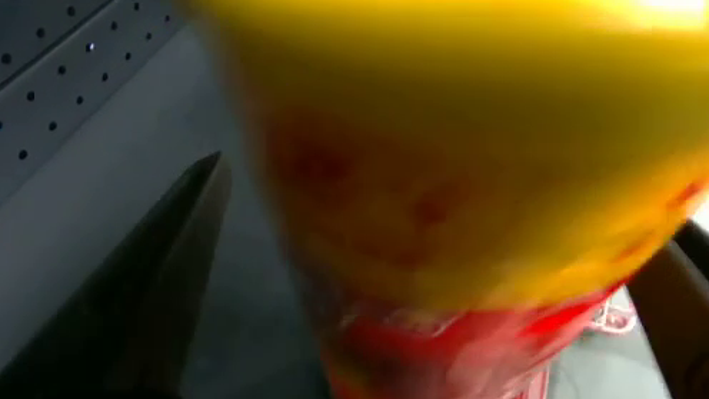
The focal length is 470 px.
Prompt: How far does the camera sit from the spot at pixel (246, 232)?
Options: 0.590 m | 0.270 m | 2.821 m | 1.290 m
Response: 0.270 m

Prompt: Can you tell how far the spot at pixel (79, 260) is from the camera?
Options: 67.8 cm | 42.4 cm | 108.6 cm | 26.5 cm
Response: 26.5 cm

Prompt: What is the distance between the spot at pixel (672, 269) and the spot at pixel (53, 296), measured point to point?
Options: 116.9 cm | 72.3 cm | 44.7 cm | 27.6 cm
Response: 27.6 cm

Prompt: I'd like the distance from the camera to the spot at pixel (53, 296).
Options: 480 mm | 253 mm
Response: 253 mm

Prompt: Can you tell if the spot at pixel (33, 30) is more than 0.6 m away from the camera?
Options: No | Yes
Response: No

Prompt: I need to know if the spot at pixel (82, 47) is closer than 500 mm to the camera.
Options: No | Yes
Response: Yes

